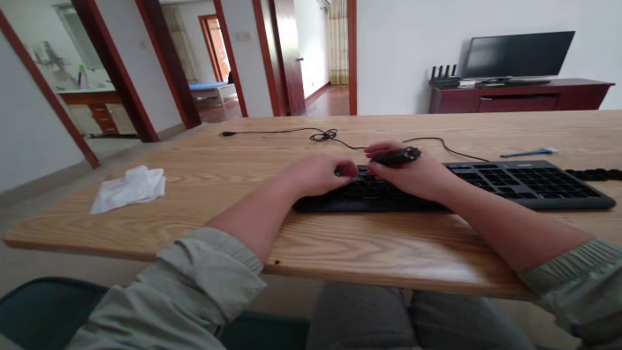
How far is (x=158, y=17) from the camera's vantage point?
2.514 metres

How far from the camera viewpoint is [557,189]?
393 millimetres

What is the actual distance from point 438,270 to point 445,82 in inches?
97.68

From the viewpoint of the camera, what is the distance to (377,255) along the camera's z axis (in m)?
0.318

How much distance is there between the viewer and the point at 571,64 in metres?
2.017

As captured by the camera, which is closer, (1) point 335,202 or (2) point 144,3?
(1) point 335,202

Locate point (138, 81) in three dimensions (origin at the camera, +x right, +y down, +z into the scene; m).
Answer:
(-1.696, -1.215, 2.573)

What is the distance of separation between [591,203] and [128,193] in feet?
2.291

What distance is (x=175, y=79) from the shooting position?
2.806 meters

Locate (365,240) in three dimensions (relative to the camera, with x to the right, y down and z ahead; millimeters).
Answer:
(66, 103, 340)

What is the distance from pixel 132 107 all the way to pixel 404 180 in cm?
303.0

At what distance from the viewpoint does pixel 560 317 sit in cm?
21.8

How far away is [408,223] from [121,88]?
302.4 centimetres

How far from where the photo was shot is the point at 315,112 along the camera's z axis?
4.424 meters

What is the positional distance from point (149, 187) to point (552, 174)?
668mm

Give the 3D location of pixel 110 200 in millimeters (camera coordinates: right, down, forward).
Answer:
(-340, 55, 468)

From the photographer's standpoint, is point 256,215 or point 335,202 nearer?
point 256,215

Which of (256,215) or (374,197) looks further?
(374,197)

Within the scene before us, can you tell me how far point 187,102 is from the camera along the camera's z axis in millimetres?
3002

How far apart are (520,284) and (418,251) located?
9.4cm

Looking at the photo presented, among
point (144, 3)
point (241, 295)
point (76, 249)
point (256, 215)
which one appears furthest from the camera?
point (144, 3)

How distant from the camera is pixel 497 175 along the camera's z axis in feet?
1.421

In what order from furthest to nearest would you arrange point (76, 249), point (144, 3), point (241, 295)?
point (144, 3) → point (76, 249) → point (241, 295)
